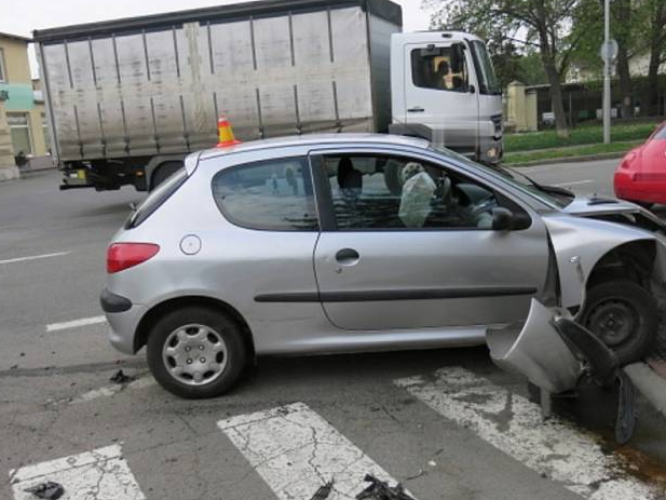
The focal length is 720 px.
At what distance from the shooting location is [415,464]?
370cm

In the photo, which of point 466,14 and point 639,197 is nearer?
point 639,197

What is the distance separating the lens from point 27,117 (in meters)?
41.1

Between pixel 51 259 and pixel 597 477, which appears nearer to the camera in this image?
pixel 597 477

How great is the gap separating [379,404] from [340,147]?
5.52 feet

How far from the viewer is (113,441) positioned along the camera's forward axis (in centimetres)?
424

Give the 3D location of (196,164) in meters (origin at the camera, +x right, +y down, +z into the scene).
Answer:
(-0.91, -0.57, 4.88)

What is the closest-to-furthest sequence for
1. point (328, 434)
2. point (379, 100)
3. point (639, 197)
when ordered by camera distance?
point (328, 434) → point (639, 197) → point (379, 100)

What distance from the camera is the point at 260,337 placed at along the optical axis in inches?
185

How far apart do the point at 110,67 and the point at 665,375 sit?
11.3 m

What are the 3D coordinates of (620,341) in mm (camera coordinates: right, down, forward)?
(1907, 609, 4732)

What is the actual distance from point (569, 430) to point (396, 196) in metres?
1.79

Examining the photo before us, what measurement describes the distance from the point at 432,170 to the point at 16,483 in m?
3.03

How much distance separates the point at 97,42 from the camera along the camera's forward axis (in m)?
13.0

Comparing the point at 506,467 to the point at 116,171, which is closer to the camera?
the point at 506,467

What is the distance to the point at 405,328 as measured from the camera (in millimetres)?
4672

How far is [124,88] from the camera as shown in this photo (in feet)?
42.7

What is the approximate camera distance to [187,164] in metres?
4.98

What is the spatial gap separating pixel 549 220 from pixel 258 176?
1.91 m

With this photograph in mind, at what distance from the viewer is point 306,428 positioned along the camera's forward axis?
4.23m

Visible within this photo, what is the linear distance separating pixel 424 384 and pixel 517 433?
0.87 metres

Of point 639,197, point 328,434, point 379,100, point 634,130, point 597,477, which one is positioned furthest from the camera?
point 634,130

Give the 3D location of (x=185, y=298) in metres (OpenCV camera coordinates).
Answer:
(-0.94, 0.31, 4.64)
